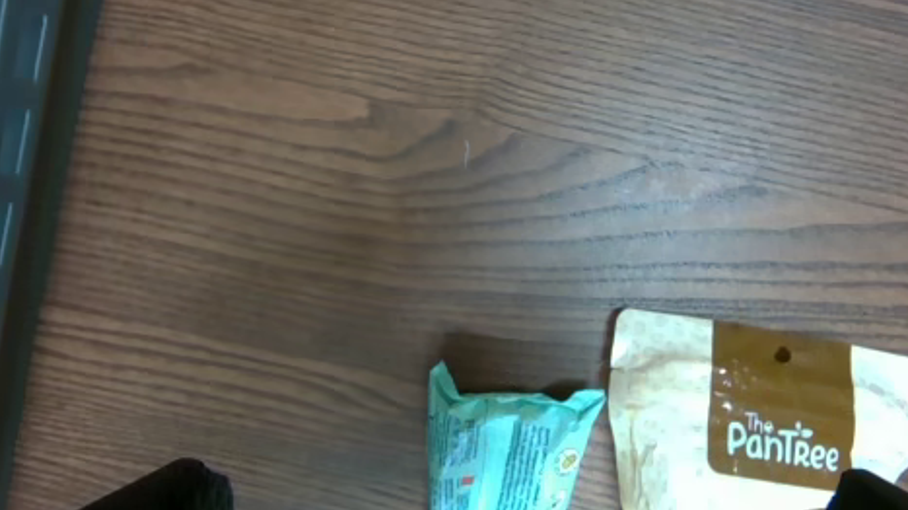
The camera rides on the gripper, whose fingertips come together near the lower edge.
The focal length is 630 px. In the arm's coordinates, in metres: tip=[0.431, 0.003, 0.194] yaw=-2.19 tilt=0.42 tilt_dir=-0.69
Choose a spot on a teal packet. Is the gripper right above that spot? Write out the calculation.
Teal packet: pixel (506, 438)
Spot straight below the gripper: (506, 330)
Offset right in the picture ≈ -0.001 m
Offset up in the picture ≈ -0.042 m
Picture right, in the arm's axes = (cos(yaw), sin(yaw)) = (cos(-2.19), sin(-2.19)) = (-0.580, -0.814)
Picture up, in the arm's axes = (-sin(yaw), cos(yaw)) = (0.814, -0.580)
Move = offset right · picture right + offset up · picture up = -0.001 · (-0.580, -0.814) + (-0.042) · (0.814, -0.580) = (-0.034, 0.025) m
Target = tip + move = (0.431, 0.003) + (-0.034, 0.025) = (0.397, 0.028) m
Distance to move = √((-0.034)² + 0.025²) = 0.042 m
Lined up (within 0.02 m)? 0.042 ≥ 0.02, so no
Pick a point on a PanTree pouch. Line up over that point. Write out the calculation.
PanTree pouch: pixel (751, 409)
Spot straight below the gripper: (506, 330)
Offset right in the picture ≈ 0.107 m
Offset up in the picture ≈ -0.031 m
Picture right, in the arm's axes = (cos(yaw), sin(yaw)) = (cos(-2.19), sin(-2.19)) = (-0.580, -0.814)
Picture up, in the arm's axes = (-sin(yaw), cos(yaw)) = (0.814, -0.580)
Move = offset right · picture right + offset up · picture up = 0.107 · (-0.580, -0.814) + (-0.031) · (0.814, -0.580) = (-0.087, -0.069) m
Target = tip + move = (0.431, 0.003) + (-0.087, -0.069) = (0.344, -0.066) m
Distance to move = √((-0.087)² + (-0.069)²) = 0.111 m
Already lined up (within 0.02 m)? 0.111 ≥ 0.02, so no
